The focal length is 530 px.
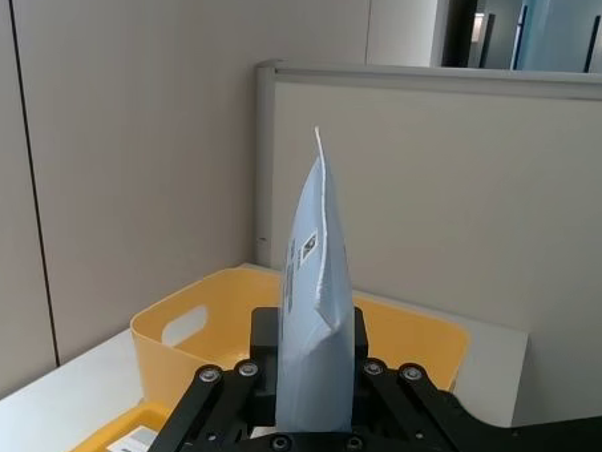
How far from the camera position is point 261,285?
62.2cm

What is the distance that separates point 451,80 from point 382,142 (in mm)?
129

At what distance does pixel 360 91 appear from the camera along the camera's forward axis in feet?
2.551

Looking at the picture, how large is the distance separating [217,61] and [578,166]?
49.3 cm

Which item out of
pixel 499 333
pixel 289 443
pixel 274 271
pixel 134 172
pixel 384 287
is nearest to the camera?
pixel 289 443

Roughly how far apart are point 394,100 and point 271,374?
657 mm

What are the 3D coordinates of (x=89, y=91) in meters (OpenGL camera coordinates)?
(-0.221, 0.140, -0.548)

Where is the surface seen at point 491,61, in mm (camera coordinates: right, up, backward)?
(853, 734, -2414)

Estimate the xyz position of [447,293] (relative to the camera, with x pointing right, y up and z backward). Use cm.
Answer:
(21.9, -10.1, -78.6)

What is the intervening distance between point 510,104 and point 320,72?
27.4 cm

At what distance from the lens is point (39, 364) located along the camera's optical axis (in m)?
0.563

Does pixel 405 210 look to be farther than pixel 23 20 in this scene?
Yes

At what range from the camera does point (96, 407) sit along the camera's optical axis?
1.737 feet

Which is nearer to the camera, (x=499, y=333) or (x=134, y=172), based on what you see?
(x=134, y=172)

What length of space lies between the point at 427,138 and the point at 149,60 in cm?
38.4

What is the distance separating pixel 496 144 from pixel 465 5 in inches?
73.14

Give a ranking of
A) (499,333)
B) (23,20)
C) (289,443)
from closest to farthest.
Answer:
(289,443) → (23,20) → (499,333)

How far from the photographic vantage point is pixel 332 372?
13.0cm

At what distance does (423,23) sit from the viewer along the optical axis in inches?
60.04

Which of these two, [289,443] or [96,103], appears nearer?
[289,443]

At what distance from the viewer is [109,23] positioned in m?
0.554

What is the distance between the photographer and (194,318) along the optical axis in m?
0.653

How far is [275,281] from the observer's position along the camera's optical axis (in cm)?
61.3
